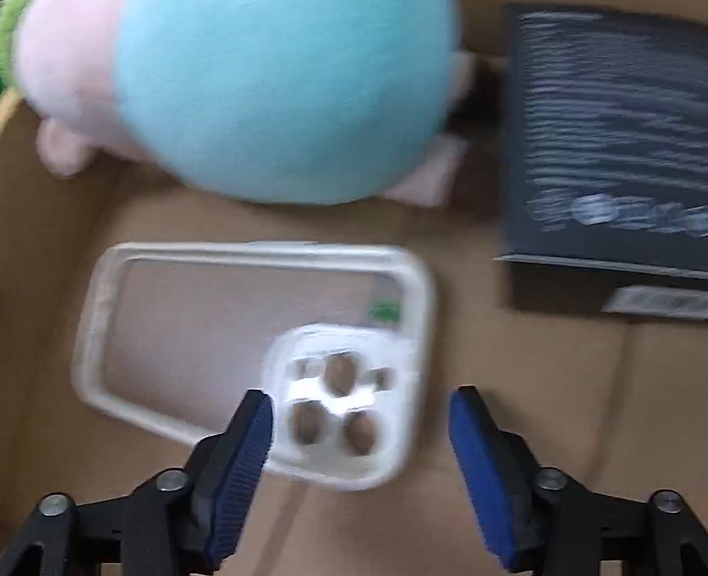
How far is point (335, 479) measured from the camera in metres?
0.118

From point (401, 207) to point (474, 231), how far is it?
2.5 centimetres

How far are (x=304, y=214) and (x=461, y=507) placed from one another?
0.108 m

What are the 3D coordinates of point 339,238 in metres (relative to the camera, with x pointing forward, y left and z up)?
(0.140, 0.005, 0.016)

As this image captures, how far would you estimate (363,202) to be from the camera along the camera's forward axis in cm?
14.1

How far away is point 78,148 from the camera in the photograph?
0.453 feet

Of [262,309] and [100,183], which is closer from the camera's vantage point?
[262,309]

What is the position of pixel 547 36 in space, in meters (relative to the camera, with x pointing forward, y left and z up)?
(0.090, -0.052, 0.068)

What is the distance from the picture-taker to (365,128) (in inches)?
3.53

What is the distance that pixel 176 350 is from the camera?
0.474ft

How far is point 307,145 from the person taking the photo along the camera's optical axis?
89 millimetres

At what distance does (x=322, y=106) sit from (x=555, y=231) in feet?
0.175

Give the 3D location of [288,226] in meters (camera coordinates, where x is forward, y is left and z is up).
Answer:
(0.147, 0.023, 0.022)

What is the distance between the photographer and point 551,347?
110mm

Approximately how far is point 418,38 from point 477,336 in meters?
0.082

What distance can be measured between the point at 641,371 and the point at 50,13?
0.201 metres

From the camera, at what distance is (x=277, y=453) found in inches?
4.92

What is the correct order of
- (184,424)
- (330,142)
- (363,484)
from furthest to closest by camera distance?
(184,424) > (363,484) > (330,142)

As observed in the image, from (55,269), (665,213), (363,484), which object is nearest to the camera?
(665,213)

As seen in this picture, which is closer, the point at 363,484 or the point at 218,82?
the point at 218,82

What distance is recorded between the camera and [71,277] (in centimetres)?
18.1

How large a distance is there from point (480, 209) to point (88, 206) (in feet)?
0.631

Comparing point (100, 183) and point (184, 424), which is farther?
point (100, 183)
